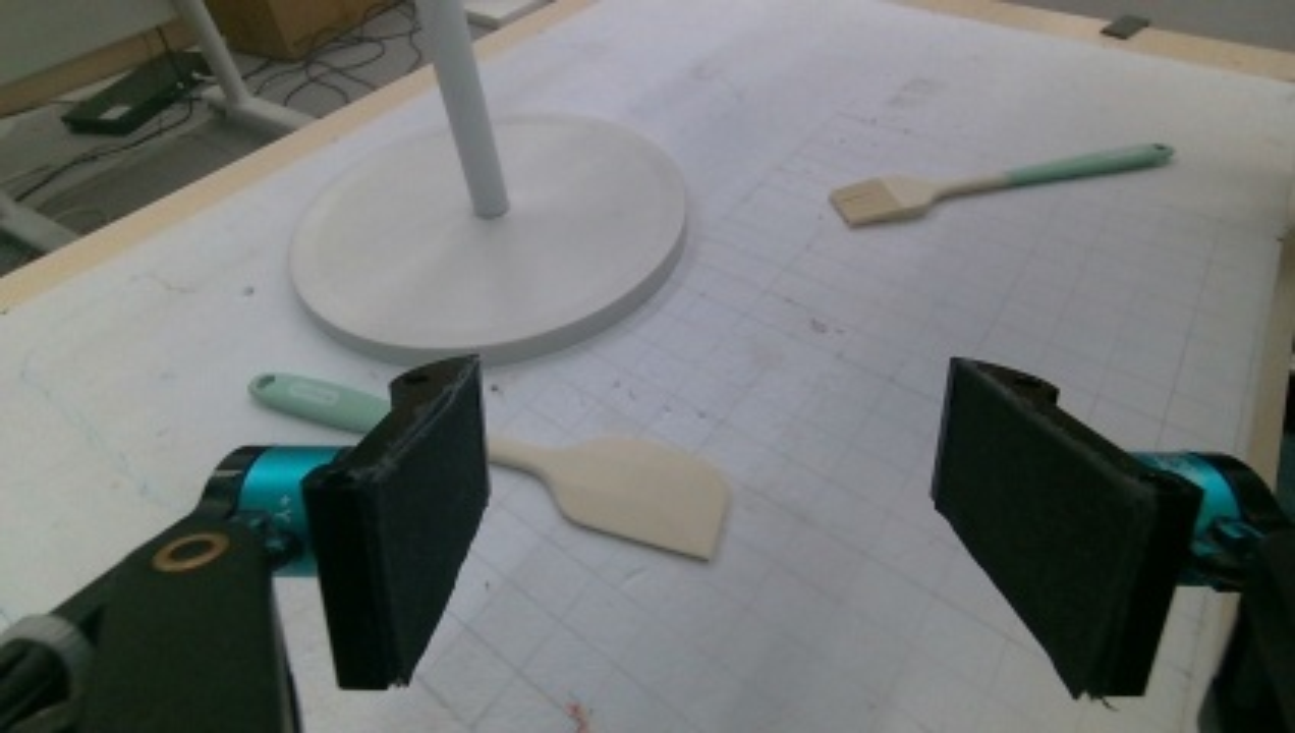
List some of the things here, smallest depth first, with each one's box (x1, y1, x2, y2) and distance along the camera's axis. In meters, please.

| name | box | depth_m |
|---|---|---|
| beige spatula | [247, 373, 730, 559] | 0.247 |
| white round stand | [290, 116, 687, 363] | 0.329 |
| beige spatula | [831, 144, 1173, 226] | 0.352 |

